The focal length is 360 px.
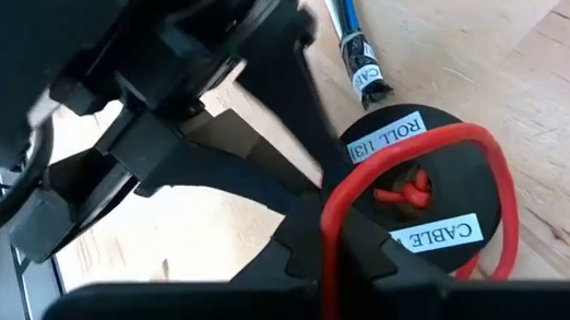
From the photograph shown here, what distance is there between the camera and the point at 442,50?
16.6 cm

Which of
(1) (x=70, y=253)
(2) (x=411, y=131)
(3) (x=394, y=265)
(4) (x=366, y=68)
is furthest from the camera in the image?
(1) (x=70, y=253)

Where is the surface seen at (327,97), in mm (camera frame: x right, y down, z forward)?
(24, -35, 199)

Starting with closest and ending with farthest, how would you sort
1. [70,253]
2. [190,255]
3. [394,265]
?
[394,265] → [190,255] → [70,253]

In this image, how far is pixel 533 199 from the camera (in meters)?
0.141

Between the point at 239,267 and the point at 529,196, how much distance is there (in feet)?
0.516

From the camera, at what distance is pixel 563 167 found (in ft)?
0.448

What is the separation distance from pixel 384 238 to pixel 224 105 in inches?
7.44

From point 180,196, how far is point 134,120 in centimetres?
15.3

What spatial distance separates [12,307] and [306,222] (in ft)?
8.949

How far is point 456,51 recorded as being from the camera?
0.534 ft

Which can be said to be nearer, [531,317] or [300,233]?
[531,317]

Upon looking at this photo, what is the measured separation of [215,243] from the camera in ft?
0.769

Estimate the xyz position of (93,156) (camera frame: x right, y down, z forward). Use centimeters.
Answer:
(-7.5, -0.1, 13.7)

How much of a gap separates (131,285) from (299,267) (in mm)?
33

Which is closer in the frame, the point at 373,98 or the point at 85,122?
the point at 373,98

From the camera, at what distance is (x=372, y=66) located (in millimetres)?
165

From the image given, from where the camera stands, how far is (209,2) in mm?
108

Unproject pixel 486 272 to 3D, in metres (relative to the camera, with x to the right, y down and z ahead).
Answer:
(0.083, 0.046, 0.147)

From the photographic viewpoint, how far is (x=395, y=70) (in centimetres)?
17.9

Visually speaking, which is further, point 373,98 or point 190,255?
point 190,255

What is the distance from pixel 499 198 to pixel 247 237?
14.3 centimetres

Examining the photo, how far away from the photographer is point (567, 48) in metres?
0.139
